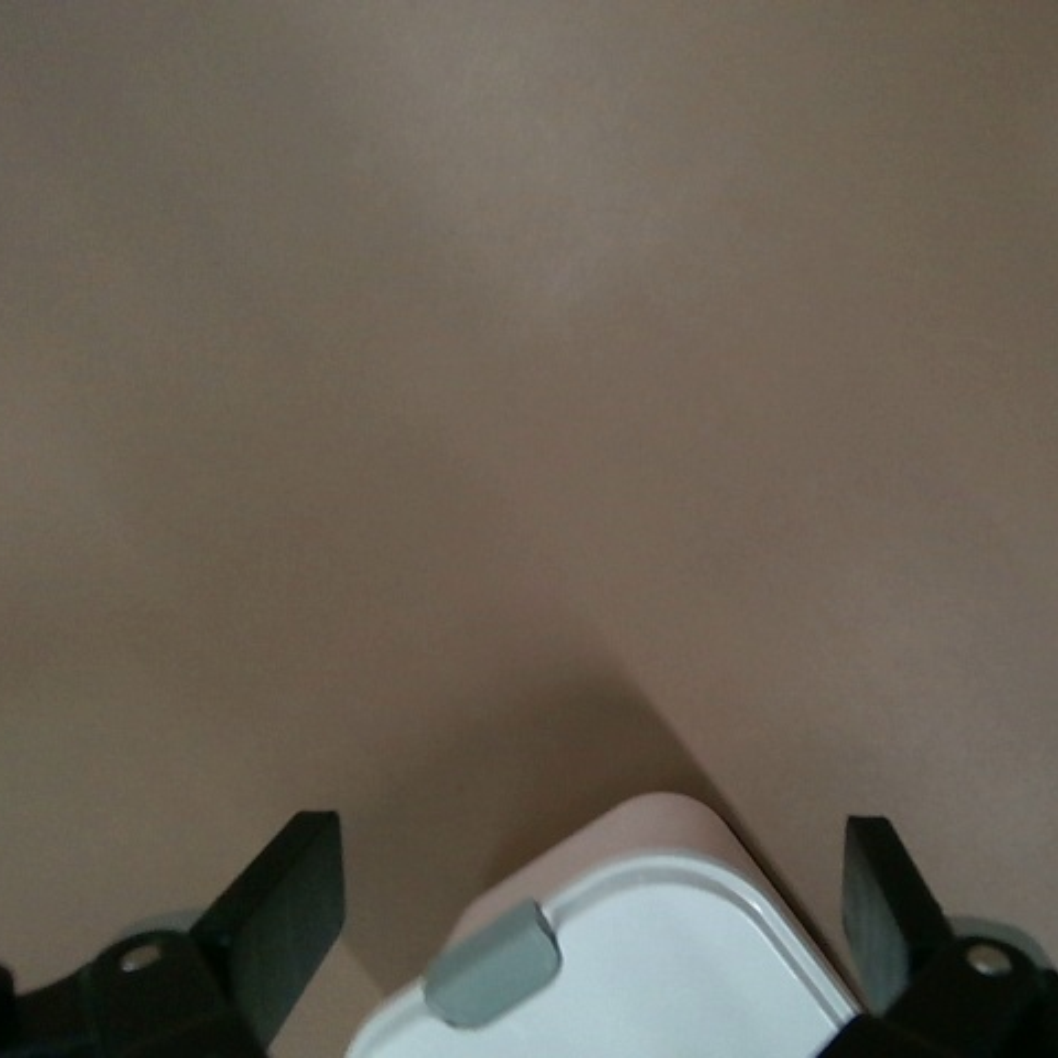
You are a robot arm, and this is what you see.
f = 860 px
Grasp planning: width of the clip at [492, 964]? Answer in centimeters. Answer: approx. 4 cm
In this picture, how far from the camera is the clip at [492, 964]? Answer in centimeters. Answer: approx. 38 cm
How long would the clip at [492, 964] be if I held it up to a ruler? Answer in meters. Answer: approx. 0.07 m
